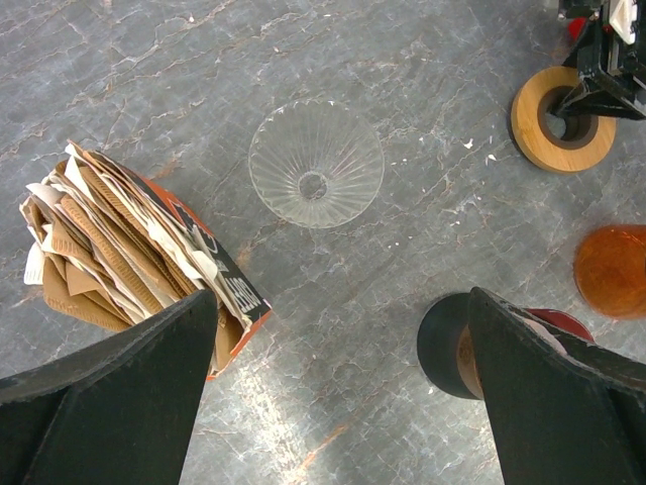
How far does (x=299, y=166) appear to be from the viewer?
1.219 feet

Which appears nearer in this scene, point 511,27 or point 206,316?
point 206,316

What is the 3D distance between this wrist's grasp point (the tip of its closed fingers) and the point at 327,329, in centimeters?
23.4

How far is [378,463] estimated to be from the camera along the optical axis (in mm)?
367

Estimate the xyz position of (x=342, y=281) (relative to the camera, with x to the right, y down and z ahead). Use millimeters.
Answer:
(18, 34, 382)

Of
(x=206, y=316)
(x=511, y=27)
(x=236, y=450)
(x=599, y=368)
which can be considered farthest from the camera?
(x=511, y=27)

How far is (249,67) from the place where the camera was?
0.40 metres

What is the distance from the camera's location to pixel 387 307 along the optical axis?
0.38m

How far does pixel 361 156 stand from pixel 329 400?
0.684 ft

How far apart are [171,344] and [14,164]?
0.35m

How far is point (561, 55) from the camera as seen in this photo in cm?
42.2

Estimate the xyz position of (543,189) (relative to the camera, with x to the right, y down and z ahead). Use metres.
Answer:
(0.211, -0.051, 0.405)

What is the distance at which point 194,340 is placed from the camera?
128 mm

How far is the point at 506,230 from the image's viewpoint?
398 millimetres

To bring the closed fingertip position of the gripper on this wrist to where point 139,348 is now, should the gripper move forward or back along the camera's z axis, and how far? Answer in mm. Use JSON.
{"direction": "back", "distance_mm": 52}

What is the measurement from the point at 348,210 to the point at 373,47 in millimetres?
161

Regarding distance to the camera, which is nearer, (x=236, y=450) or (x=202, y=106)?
(x=236, y=450)

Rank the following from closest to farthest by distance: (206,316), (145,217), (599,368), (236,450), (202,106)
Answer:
(599,368)
(206,316)
(145,217)
(236,450)
(202,106)

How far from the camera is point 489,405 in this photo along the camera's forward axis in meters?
0.12

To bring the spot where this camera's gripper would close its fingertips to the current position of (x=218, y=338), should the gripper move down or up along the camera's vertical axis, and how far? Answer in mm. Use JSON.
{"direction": "down", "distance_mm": 32}

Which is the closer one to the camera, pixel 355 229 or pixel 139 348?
pixel 139 348

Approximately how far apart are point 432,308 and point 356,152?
0.497 feet

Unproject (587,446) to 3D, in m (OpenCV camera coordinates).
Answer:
(0.047, 0.036, 0.074)

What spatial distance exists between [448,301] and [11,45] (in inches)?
17.08

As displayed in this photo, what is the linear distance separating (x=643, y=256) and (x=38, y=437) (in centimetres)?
39.6

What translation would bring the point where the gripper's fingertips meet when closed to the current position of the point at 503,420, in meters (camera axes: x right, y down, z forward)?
(0.042, 0.029, -0.035)

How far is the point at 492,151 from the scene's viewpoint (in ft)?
1.33
